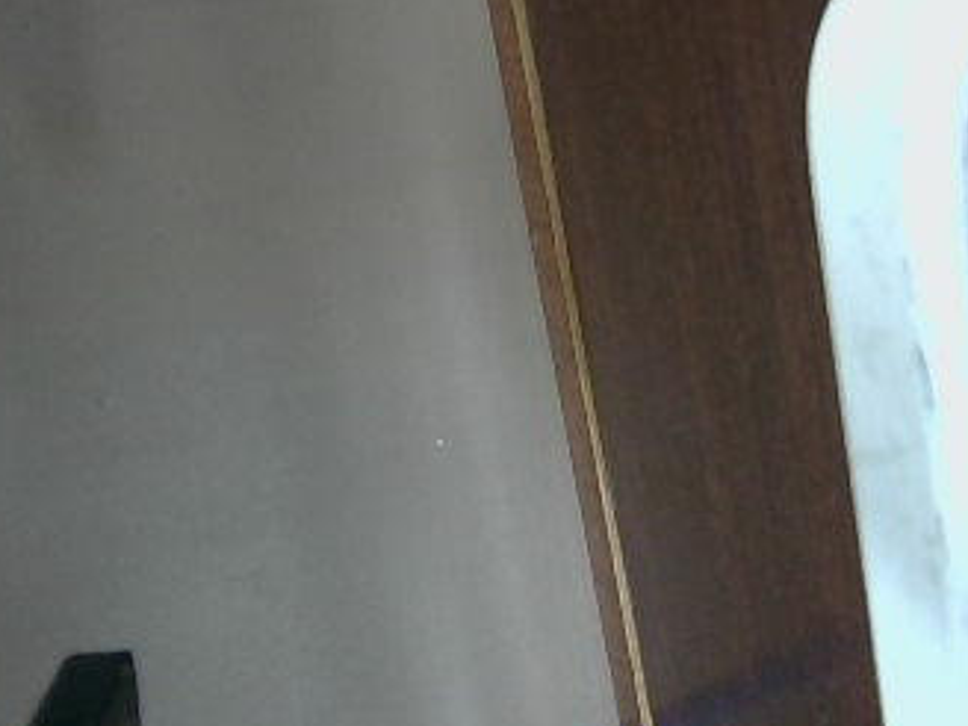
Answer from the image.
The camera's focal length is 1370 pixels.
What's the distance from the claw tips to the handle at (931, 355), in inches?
Distance is 2.8 in.
